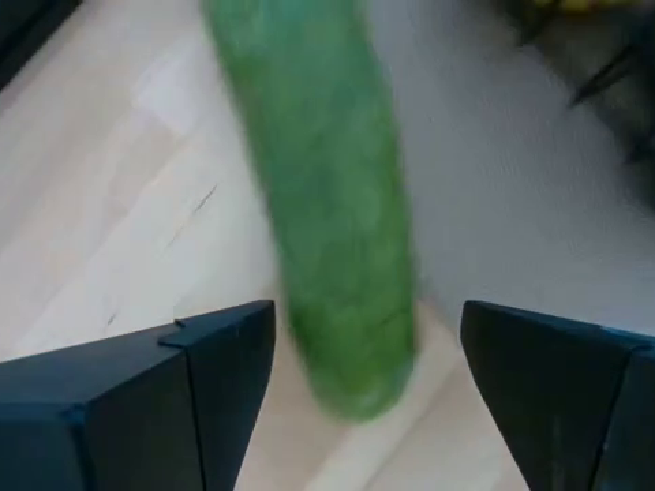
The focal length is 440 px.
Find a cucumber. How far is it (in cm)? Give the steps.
Pixel: (319, 205)
Endpoints: (269, 214), (402, 178)
Size in pixels = sqrt((402 - 269)^2 + (214 - 178)^2) = 138 px
Actual size ≈ 3.4 cm
Depth = focal length * actual size / size in pixels = 440 * 3.4 / 138 = 10.8 cm
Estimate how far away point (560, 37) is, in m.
0.143
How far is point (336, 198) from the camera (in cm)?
10.4
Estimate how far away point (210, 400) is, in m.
0.070
